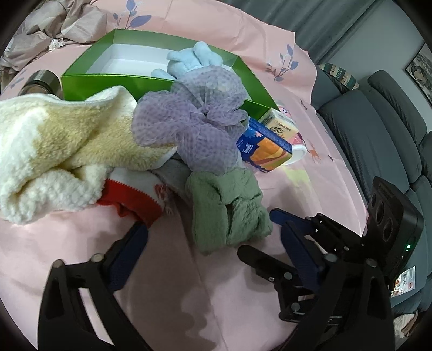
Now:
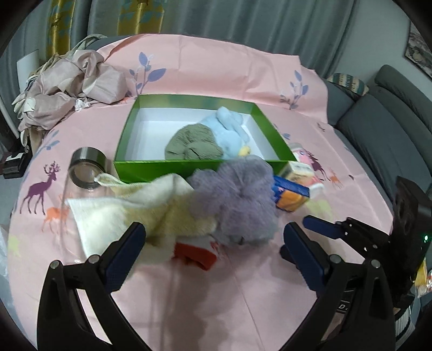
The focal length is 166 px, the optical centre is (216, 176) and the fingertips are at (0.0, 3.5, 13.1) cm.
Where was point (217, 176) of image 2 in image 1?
[172, 94]
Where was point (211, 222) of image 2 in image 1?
[156, 150]
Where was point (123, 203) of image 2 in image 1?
[45, 103]
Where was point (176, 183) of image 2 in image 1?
[119, 95]
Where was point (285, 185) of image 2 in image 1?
[264, 132]
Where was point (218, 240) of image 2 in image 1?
[167, 185]
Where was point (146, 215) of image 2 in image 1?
[68, 121]
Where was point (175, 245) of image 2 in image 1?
[104, 180]
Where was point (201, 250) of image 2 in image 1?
[138, 192]
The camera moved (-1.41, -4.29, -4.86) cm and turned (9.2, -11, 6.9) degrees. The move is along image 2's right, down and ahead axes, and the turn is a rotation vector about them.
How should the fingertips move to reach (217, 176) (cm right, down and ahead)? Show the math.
In image 1: (172, 94)
Lens distortion: too large to triangulate
Estimated depth ≈ 18.8 cm
Right of the camera = (x - centre x) * depth / focal length = (217 - 216) * 18.8 / 166 = 0.1 cm
Down from the camera = (y - centre y) * depth / focal length = (176 - 176) * 18.8 / 166 = 0.0 cm
From the fingertips = (right, down, depth) - fingertips = (0.1, 0.0, 18.8) - (0.0, 3.5, 13.1) = (0.1, -3.5, 5.7) cm
Between the fingers? no
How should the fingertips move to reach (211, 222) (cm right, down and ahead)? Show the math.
In image 1: (156, 150)
Lens distortion: small
Without the rotation = (156, 150) rotated by (-9.2, 11, -6.9) degrees = (189, 183)
Parallax in y = 183 - 222 = -39 px
Pixels from centre = 183 - 176 = 7 px
Depth = (focal length * move down - pixels from centre * move ahead) / parallax = (166 * (-4.29) - 7 * (-4.86)) / (-39) = (-712.14 - (-34.02)) / (-39) = -678.12 / (-39) = 17.4 cm
Right of the camera = (x - centre x) * depth / focal length = (211 - 216) * 17.4 / 166 = -0.5 cm
Down from the camera = (y - centre y) * depth / focal length = (222 - 176) * 17.4 / 166 = 4.8 cm
From the fingertips = (right, down, depth) - fingertips = (-0.5, 4.8, 17.4) - (0.0, 3.5, 13.1) = (-0.5, 1.3, 4.3) cm
Between the fingers? no
